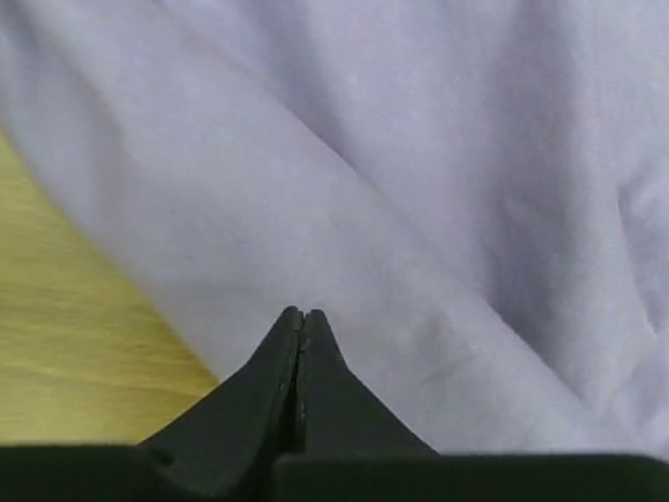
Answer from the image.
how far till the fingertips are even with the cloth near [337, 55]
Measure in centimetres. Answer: The cloth near [337, 55]: 7.9 centimetres.
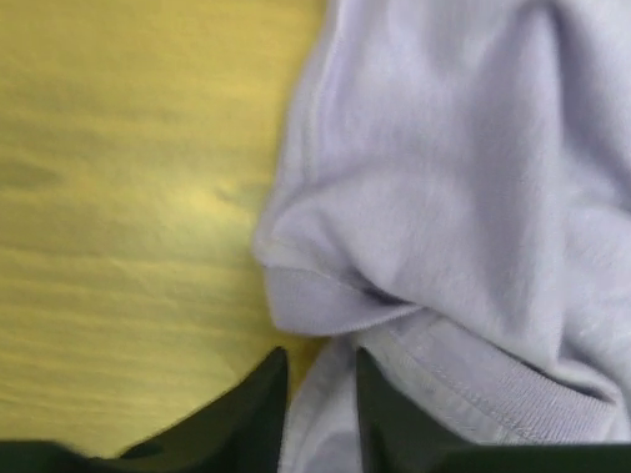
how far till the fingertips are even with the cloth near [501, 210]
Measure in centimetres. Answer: The cloth near [501, 210]: 2.1 centimetres.
